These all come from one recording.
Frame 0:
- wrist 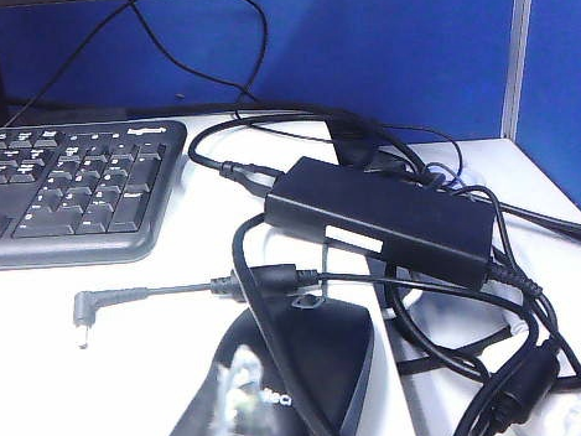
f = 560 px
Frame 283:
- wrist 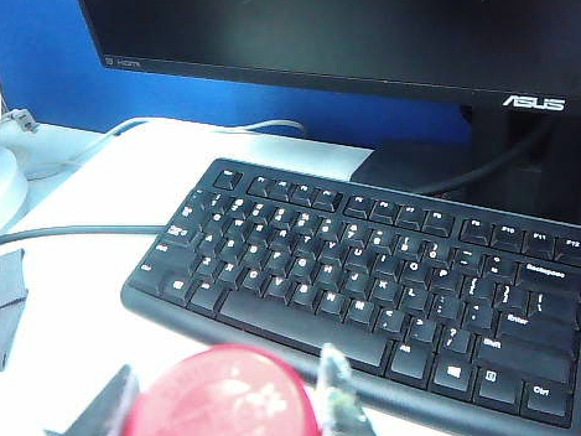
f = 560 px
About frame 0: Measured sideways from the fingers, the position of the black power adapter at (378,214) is 0.06 meters right.
